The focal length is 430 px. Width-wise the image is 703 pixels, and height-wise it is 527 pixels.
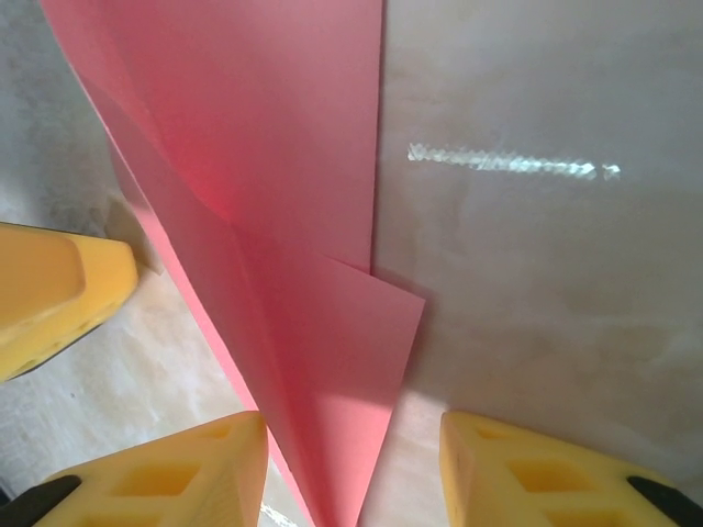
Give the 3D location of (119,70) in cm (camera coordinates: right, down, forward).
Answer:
(-5.9, -5.0, 10.9)

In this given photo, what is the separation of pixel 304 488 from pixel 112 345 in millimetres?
113

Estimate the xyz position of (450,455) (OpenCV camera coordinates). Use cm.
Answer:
(1.9, 3.6, 8.3)

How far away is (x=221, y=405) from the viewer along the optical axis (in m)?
0.141

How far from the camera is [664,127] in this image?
0.193ft

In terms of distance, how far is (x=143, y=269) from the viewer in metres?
0.148

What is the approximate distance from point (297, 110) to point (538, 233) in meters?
0.052

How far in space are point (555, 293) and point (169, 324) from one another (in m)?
0.123

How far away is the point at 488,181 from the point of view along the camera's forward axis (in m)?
0.074

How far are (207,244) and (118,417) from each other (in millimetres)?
136

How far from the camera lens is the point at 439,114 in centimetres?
7.6

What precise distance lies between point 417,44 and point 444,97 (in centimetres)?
1.0

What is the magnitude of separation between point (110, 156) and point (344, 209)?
0.098m

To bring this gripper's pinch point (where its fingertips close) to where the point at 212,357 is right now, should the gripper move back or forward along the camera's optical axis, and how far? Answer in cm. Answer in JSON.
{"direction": "forward", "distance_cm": 4.4}

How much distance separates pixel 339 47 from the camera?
0.081 metres

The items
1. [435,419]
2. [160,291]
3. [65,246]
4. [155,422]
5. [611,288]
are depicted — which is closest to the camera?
[611,288]

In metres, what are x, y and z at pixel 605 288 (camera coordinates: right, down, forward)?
(0.040, 0.003, 0.068)

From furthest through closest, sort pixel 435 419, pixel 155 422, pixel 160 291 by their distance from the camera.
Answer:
1. pixel 155 422
2. pixel 160 291
3. pixel 435 419

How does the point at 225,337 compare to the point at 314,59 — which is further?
the point at 225,337

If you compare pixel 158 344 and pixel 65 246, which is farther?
pixel 158 344

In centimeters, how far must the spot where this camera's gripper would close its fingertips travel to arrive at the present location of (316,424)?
1.4

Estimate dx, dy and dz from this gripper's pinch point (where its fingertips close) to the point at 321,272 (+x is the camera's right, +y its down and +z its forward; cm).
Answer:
(-0.7, -3.4, 0.0)

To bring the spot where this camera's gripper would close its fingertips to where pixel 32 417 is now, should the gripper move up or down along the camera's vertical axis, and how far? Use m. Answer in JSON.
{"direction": "down", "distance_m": 0.062}

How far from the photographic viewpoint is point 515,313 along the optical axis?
0.077 metres

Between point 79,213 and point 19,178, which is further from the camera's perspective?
point 19,178

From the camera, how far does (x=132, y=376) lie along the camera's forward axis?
0.175 m

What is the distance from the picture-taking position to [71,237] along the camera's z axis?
12.1 cm
